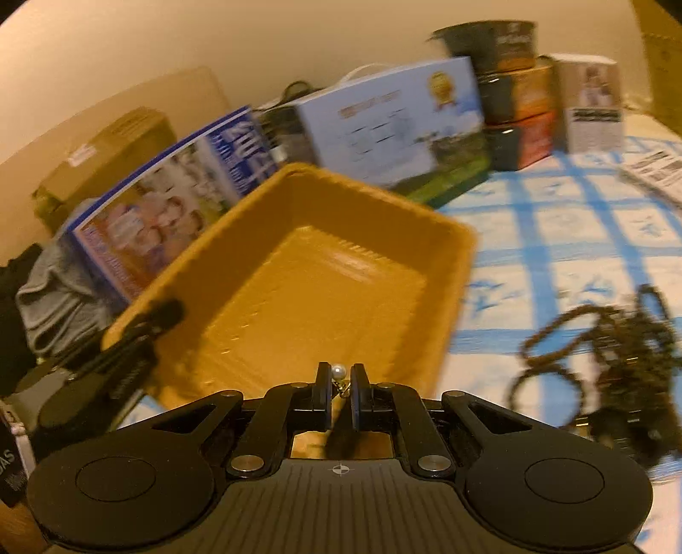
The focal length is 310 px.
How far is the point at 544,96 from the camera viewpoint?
384 mm

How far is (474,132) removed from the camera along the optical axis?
399 millimetres

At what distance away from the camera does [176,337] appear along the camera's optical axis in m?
0.24

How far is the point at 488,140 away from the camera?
0.42 metres

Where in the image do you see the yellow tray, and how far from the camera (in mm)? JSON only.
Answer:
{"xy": [324, 273], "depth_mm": 329}

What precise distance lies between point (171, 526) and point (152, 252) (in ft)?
0.95

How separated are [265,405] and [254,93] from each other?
1.43 meters

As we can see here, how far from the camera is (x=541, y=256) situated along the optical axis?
11.41 inches

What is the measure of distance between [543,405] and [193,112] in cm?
139.5

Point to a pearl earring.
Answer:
(339,373)

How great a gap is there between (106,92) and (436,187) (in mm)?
1146

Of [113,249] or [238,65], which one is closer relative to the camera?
[113,249]

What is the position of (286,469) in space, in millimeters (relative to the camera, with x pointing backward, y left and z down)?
(-55, 11, 34)

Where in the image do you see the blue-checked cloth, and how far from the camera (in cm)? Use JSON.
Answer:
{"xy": [566, 239], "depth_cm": 29.1}

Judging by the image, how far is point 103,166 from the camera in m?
0.56

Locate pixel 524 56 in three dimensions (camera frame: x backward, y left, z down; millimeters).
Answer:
(-337, -297, -384)

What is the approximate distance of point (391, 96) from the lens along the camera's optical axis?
12.65 inches

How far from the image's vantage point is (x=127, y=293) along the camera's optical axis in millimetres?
245

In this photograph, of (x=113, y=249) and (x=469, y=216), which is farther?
(x=469, y=216)
